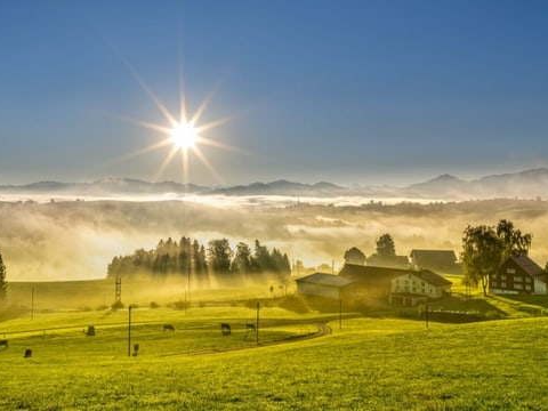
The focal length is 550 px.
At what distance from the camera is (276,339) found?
77.5 metres

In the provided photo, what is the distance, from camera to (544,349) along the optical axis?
1538 inches

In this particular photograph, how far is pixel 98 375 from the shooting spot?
40.0m

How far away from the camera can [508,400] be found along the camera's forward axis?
85.1 ft

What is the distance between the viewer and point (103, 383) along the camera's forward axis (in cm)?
3564

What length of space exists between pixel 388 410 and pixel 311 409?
3651 millimetres

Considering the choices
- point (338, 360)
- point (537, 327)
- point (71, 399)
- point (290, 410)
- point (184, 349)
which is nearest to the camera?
point (290, 410)

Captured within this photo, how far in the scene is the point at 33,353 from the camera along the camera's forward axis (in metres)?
65.9

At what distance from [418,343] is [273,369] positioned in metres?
15.0

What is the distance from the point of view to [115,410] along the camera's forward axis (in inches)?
1099

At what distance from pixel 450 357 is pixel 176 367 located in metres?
21.1

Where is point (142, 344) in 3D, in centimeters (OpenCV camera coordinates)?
(-1712, 1811, 7266)

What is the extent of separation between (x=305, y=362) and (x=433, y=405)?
15886mm

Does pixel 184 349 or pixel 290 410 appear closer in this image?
pixel 290 410

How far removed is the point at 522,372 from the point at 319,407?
13795 millimetres

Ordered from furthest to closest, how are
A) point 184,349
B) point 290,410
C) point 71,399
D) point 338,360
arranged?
point 184,349 → point 338,360 → point 71,399 → point 290,410

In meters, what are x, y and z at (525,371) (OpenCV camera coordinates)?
(15.14, 10.00, 32.25)

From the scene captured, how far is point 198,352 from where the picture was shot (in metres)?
64.9

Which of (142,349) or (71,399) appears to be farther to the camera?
(142,349)

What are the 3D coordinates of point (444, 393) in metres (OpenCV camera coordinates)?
(8.78, 9.66, 27.79)

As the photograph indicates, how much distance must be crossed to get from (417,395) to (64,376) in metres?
26.0

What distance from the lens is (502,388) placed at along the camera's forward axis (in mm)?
28164
